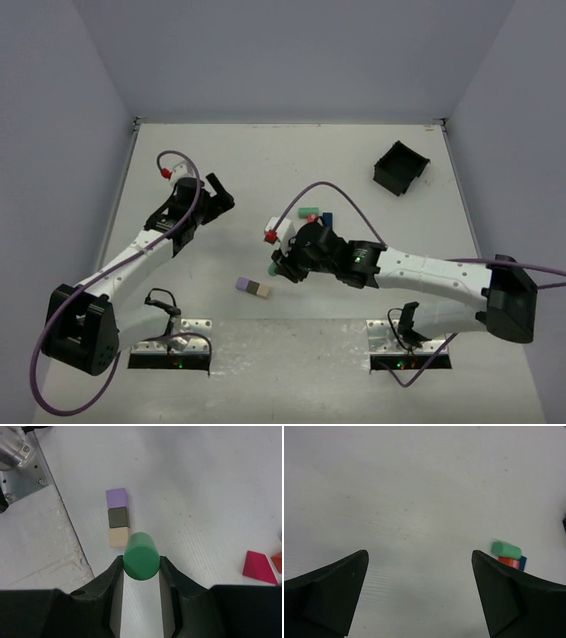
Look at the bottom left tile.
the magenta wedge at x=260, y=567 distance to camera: 25.0 cm.
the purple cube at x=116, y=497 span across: 3.2 cm.
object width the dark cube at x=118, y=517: 3.1 cm.
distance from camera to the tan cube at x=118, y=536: 26.0 cm.
